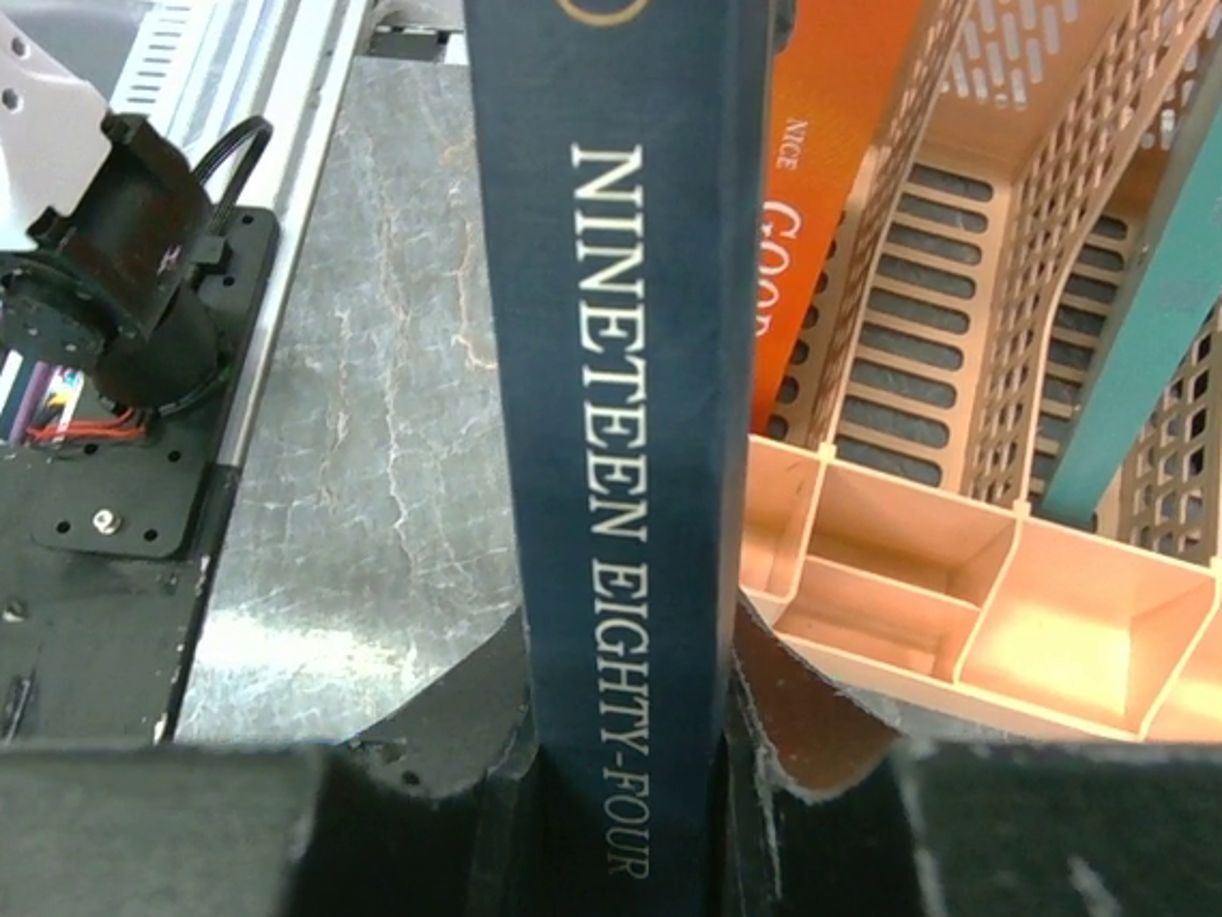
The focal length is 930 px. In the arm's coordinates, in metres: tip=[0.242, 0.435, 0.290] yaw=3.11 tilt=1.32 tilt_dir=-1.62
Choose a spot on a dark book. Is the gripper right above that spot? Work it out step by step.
Dark book: at (617, 39)
Where the gripper would land: (638, 575)
Error right in the picture ≈ -0.009 m
Error up in the picture ≈ -0.005 m (measured parallel to the ground, though from here the point appears above the landing spot)
Picture right, in the arm's axes = (cos(yaw), sin(yaw)) = (cos(3.11), sin(3.11)) = (-1.000, 0.032)
Picture up, in the arm's axes = (-sin(yaw), cos(yaw)) = (-0.032, -1.000)
Move = error right × picture right + error up × picture up = -0.009 × (-1.000, 0.032) + (-0.005) × (-0.032, -1.000) = (0.009, 0.005) m
New position = tip + move = (0.242, 0.435) + (0.009, 0.005) = (0.251, 0.440) m
Distance to move = √(0.009² + 0.005²) = 0.010 m
Lined up (within 0.02 m)? 0.010 < 0.02, so yes
